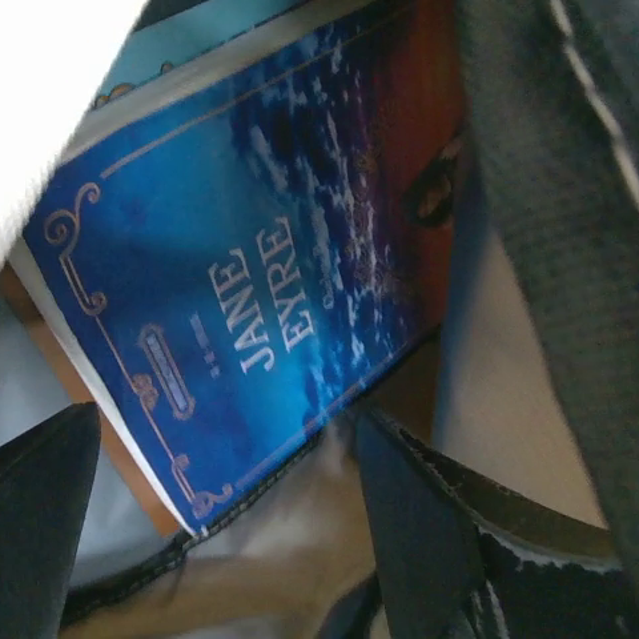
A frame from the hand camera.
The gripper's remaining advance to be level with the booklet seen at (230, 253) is 5 centimeters.
